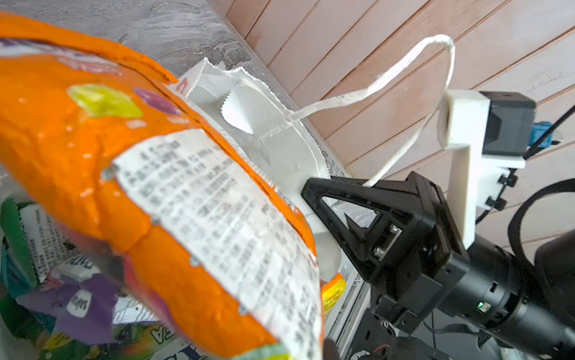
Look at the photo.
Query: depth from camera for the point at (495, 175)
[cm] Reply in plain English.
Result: 19.6 cm, roughly.
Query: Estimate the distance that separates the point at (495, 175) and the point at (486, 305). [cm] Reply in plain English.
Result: ~8.3 cm
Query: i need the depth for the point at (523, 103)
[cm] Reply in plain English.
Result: Somewhere near 17.5 cm.
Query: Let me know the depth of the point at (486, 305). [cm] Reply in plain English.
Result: Maybe 21.3 cm.
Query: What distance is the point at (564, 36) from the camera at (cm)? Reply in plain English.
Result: Somewhere near 39.3 cm.
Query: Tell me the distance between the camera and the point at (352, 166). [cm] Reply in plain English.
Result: Roughly 70.1 cm.
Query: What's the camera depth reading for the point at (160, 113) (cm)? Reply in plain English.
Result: The camera is 8.5 cm from the point at (160, 113).
